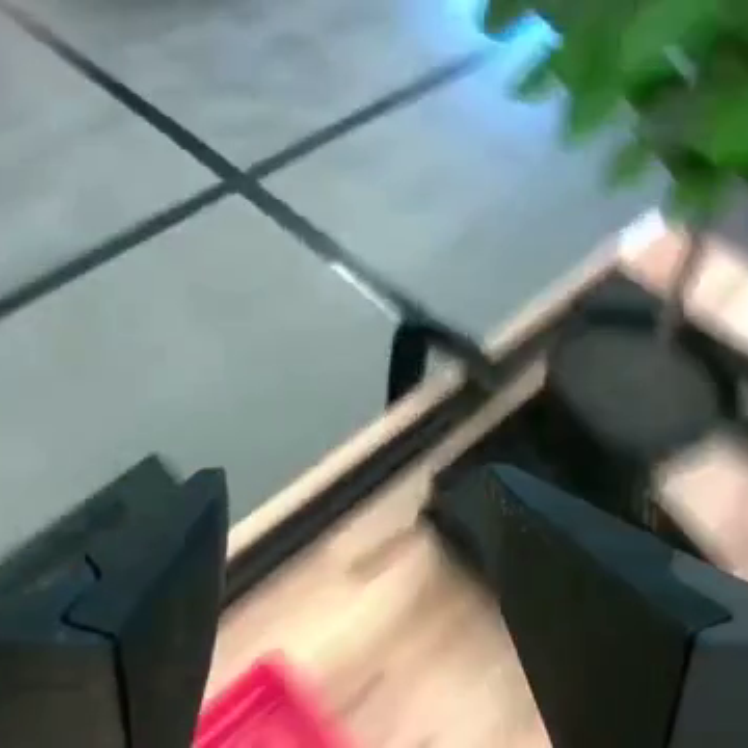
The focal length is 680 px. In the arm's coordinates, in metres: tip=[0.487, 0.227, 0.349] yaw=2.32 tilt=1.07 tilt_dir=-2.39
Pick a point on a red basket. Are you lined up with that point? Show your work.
Red basket: pixel (264, 715)
Spot straight below the gripper: below the image
Error right in the image ≈ -0.027 m
Error up in the image ≈ 0.049 m
Image right, in the arm's axes = (cos(yaw), sin(yaw)) = (cos(2.32), sin(2.32)) = (-0.681, 0.732)
Image up, in the arm's axes = (-sin(yaw), cos(yaw)) = (-0.732, -0.681)
Move = error right * image right + error up * image up = -0.027 * (-0.681, 0.732) + 0.049 * (-0.732, -0.681) = (-0.017, -0.053) m
New position = tip + move = (0.487, 0.227) + (-0.017, -0.053) = (0.470, 0.174) m
Distance to move = sqrt((-0.017)^2 + (-0.053)^2) = 0.056 m
Lined up (within 0.02 m)? 0.056 >= 0.02, so no
